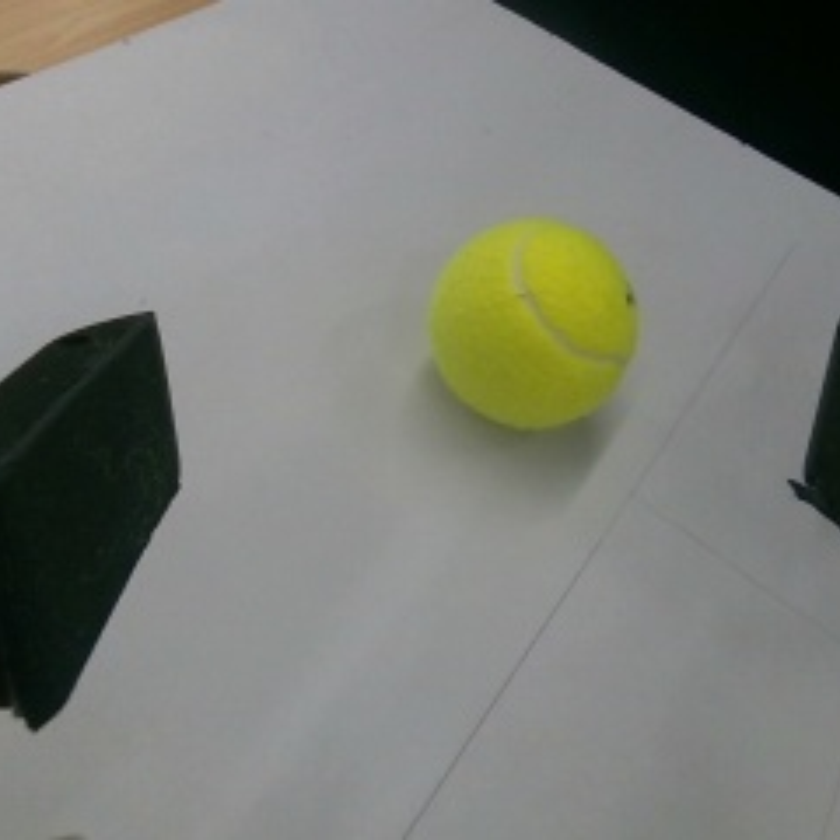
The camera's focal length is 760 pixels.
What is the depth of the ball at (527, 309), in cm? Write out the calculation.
Real span ≈ 6.4 cm
Edge pixels: (499, 224), (566, 423)
Span in the image = √((566 − 499)² + (423 − 224)²) = 210 px
Distance = focal length × real span ÷ span in the image = 760 × 6.4 ÷ 210 = 23.2 cm
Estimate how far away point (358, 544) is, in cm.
22.7
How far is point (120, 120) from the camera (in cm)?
31.7
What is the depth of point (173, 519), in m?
0.219
